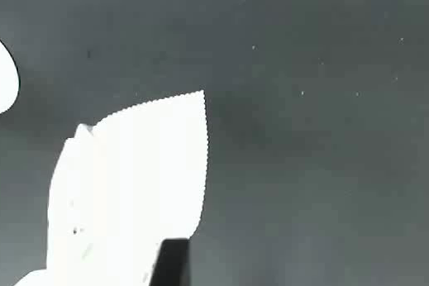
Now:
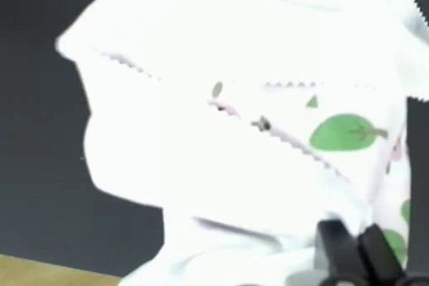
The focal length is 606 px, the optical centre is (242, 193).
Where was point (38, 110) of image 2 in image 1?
hidden
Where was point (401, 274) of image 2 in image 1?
on the gripper
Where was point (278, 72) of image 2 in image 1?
[124, 256]
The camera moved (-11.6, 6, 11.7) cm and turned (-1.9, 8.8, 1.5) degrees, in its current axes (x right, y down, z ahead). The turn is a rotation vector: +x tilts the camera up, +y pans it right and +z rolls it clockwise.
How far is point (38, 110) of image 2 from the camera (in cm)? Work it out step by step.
Match in image 1: hidden, so can't triangulate
Depth ≈ 49.1 cm
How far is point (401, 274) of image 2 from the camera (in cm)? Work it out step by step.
Match in image 1: it moves with the camera, so can't triangulate
Depth ≈ 13.7 cm
